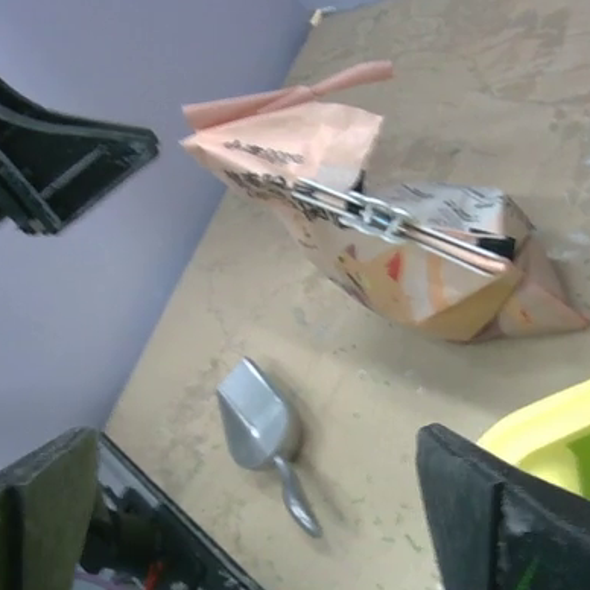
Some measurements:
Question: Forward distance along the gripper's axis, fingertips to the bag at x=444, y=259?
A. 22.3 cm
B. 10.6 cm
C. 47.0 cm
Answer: A

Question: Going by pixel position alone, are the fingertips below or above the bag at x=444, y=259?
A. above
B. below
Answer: B

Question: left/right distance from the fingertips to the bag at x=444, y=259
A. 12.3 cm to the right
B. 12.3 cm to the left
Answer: A

